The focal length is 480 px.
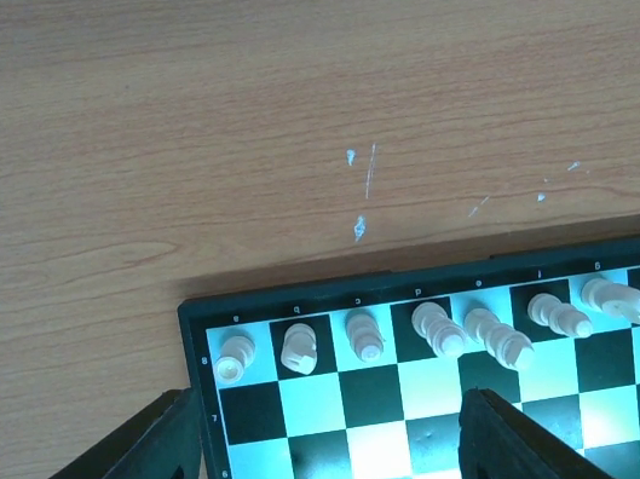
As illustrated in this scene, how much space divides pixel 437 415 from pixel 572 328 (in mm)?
85

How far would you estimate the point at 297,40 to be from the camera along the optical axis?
0.25 meters

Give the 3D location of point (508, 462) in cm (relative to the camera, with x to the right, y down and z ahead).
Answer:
(2.8, 3.3, 6.9)

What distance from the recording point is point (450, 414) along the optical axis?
248mm

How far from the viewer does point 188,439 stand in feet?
0.29

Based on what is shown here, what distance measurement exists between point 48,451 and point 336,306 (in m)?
0.18

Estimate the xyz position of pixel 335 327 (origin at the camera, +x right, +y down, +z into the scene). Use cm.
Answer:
(0.8, 4.5, 24.5)

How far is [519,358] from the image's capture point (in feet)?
0.62

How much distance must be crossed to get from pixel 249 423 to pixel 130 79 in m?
0.19

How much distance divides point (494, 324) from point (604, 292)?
61 millimetres

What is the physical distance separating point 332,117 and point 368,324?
4.33 inches

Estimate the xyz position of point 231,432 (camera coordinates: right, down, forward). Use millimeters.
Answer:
(-47, 102, 249)

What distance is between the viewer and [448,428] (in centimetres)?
24.8

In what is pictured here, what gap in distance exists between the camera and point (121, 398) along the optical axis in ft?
0.87

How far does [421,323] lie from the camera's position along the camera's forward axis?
0.23 meters

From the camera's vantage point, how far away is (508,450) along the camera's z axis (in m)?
0.07

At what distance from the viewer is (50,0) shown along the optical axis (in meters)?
0.25

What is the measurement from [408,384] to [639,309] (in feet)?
0.37
